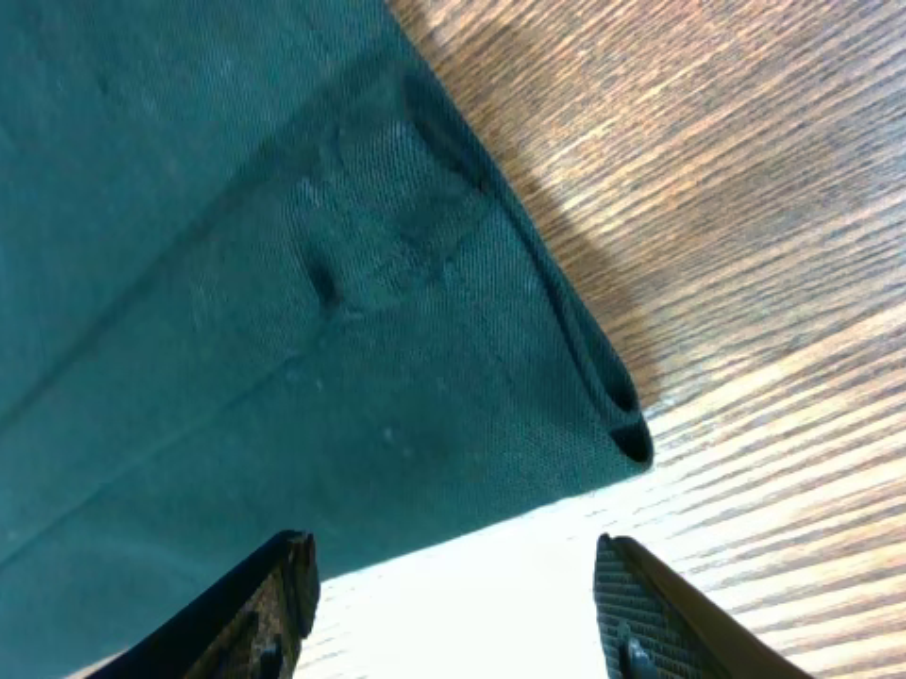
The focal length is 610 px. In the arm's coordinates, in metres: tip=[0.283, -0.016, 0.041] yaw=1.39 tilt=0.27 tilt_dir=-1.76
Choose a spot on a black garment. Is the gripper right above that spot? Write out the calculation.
Black garment: at (227, 329)
Spot straight below the gripper: (514, 403)
Gap right in the picture ≈ -0.075 m
Gap up in the picture ≈ 0.009 m
Picture right, in the arm's axes = (cos(yaw), sin(yaw)) = (cos(1.39), sin(1.39)) = (0.180, 0.984)
Picture up, in the arm's axes = (-sin(yaw), cos(yaw)) = (-0.984, 0.180)
Move = gap right × picture right + gap up × picture up = -0.075 × (0.180, 0.984) + 0.009 × (-0.984, 0.180) = (-0.022, -0.072) m
Target = tip + move = (0.283, -0.016) + (-0.022, -0.072) = (0.261, -0.088) m
Distance to move = √((-0.022)² + (-0.072)²) = 0.075 m
Lined up (within 0.02 m)? 0.075 ≥ 0.02, so no
